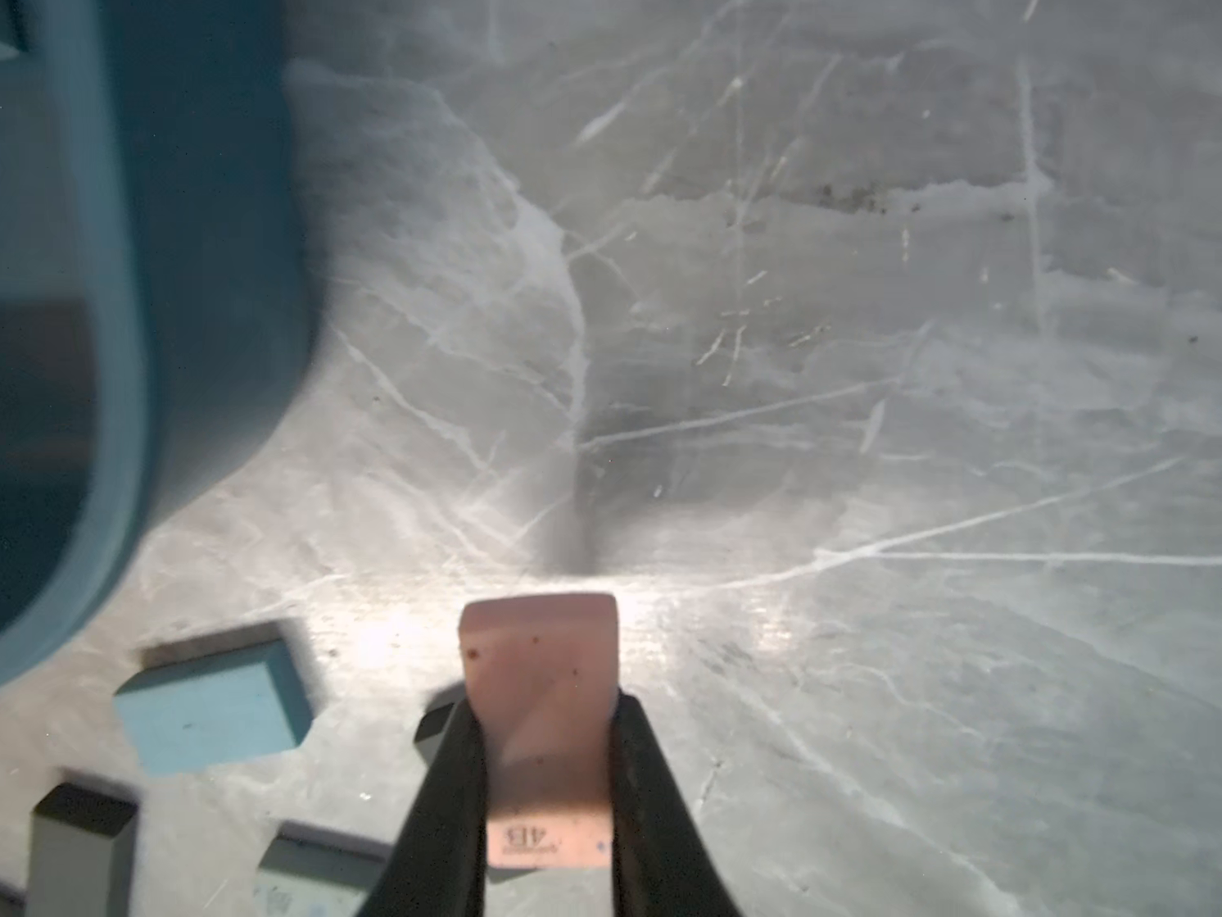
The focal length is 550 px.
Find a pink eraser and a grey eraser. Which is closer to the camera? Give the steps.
Pink eraser: at (539, 645), depth ≈ 8.6 cm
Grey eraser: at (86, 826), depth ≈ 15.3 cm
Comparison: 8.6 < 15.3
Closer to the camera: pink eraser
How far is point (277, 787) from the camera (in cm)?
15.6
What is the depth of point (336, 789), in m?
0.155
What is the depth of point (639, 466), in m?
0.129
